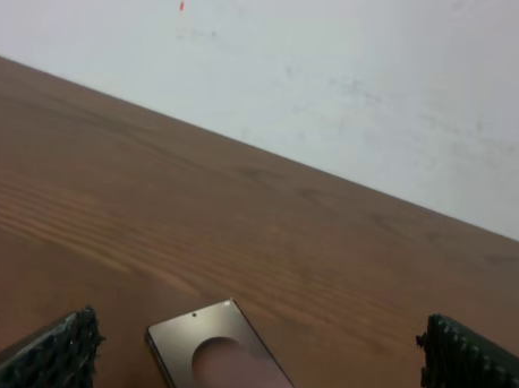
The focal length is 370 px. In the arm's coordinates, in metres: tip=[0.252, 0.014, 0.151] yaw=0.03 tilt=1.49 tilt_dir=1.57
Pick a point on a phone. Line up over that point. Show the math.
Phone: at (222, 371)
Where the gripper would land: below the image
Gap right in the image: about 0.020 m
Gap up in the image: about 0.091 m
Image right, in the arm's axes = (cos(yaw), sin(yaw)) = (cos(0.03), sin(0.03)) = (1.000, 0.030)
Image up, in the arm's axes = (-sin(yaw), cos(yaw)) = (-0.030, 1.000)
Move = gap right * image right + gap up * image up = 0.020 * (1.000, 0.030) + 0.091 * (-0.030, 1.000) = (0.017, 0.092) m
Goal = tip + move = (0.252, 0.014) + (0.017, 0.092) = (0.269, 0.106) m
Distance to move = sqrt(0.017^2 + 0.092^2) = 0.094 m
Lined up to begin with (within 0.02 m)? 0.094 >= 0.02, so no
